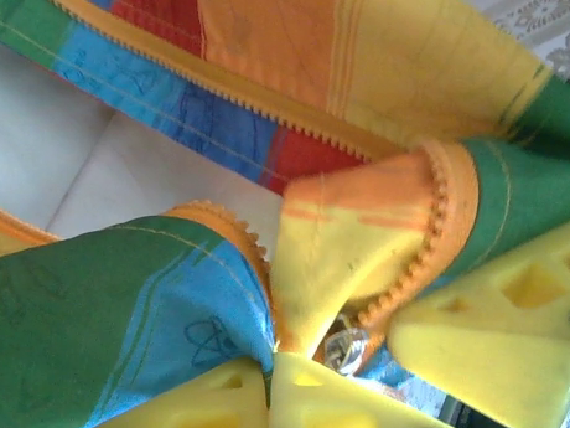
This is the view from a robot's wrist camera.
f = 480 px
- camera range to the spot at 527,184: 10.4 cm
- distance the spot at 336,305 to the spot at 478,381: 3.5 cm
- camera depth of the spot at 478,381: 10.3 cm
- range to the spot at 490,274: 10.3 cm
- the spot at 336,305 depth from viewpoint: 9.7 cm
